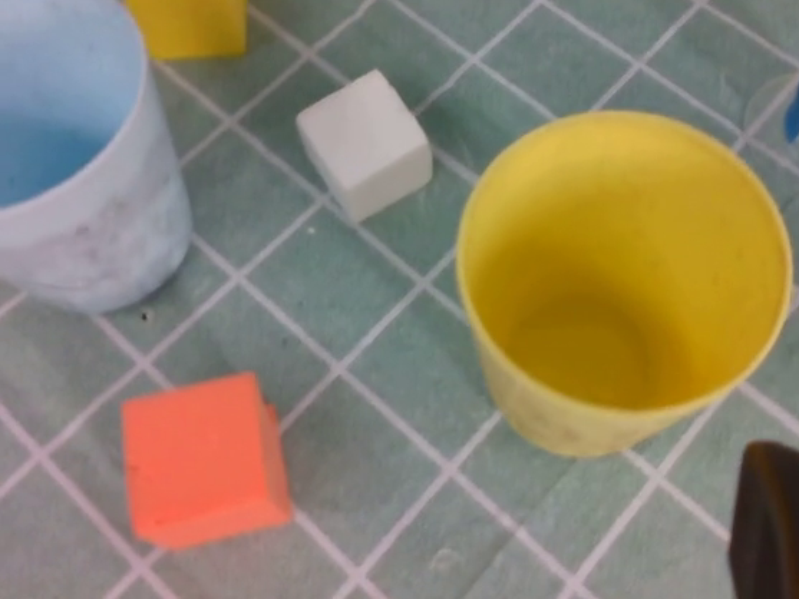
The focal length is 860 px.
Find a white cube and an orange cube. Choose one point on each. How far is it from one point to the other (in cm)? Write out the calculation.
White cube: at (365, 141), depth ≈ 31.1 cm
Orange cube: at (202, 442), depth ≈ 25.4 cm
Gap in the image plane ≈ 10.5 cm
Depth gap = 31.1 − 25.4 = 5.7 cm
Distance = √(gap in the image plane² + depth gap²) = √(10.5² + 5.7²) = 11.9 cm
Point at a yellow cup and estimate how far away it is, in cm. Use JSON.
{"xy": [629, 318], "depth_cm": 30.8}
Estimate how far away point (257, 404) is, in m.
0.26
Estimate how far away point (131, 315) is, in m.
0.31
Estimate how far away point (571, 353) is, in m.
0.30
